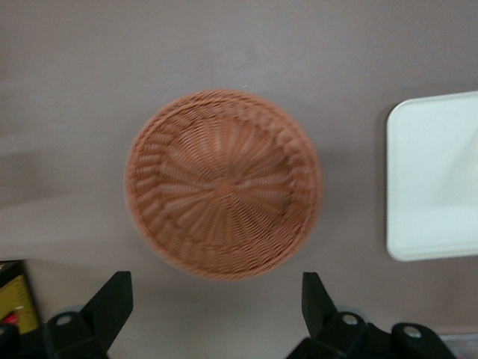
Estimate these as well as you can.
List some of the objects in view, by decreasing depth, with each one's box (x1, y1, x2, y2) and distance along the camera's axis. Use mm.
1. black and yellow box: [0, 260, 40, 334], 523 mm
2. brown wicker basket: [126, 90, 322, 280], 471 mm
3. white plastic tray: [387, 91, 478, 261], 452 mm

